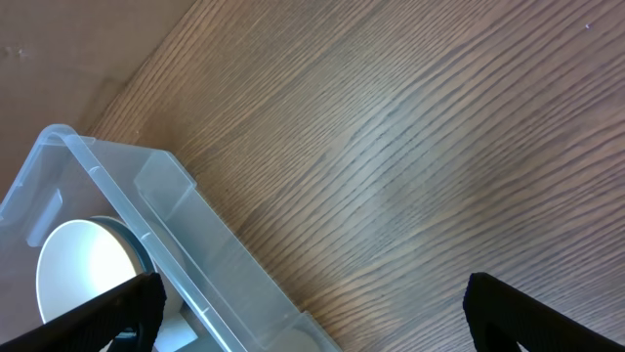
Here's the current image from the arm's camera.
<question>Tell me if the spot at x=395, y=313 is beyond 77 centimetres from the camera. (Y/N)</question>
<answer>N.</answer>
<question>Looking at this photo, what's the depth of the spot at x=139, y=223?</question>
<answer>The spot at x=139, y=223 appears at a camera distance of 29.3 centimetres.</answer>
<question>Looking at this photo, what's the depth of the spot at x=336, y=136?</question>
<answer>The distance from the camera to the spot at x=336, y=136 is 33.7 centimetres.</answer>
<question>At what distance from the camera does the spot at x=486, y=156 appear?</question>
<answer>Looking through the camera, the spot at x=486, y=156 is about 28.9 centimetres away.</answer>
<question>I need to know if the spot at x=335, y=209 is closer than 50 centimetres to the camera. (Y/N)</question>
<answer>Y.</answer>
